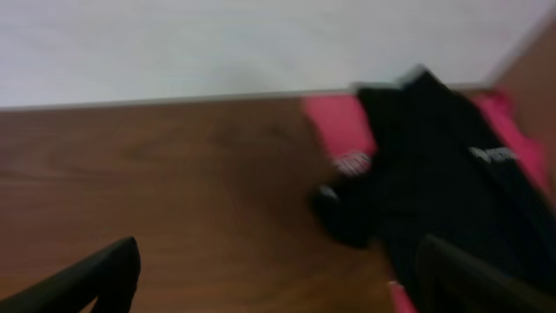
[request] How far are the pincers' tips from the dark cloth located at (445,188), in inches?
[reply] 16.7 in
